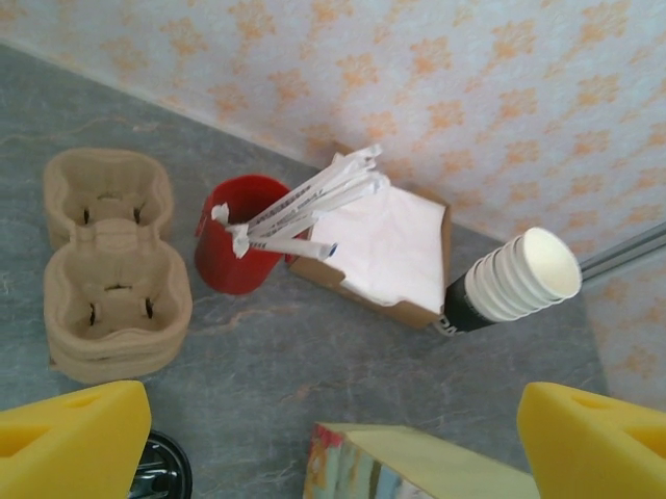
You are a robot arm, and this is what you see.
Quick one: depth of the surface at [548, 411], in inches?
3.2 in
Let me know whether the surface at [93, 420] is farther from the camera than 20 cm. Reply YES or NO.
NO
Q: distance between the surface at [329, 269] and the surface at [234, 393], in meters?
0.178 m
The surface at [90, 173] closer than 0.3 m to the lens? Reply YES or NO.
NO
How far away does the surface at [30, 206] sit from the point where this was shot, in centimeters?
43.4 cm
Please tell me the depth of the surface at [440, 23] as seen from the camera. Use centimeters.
47.5 cm
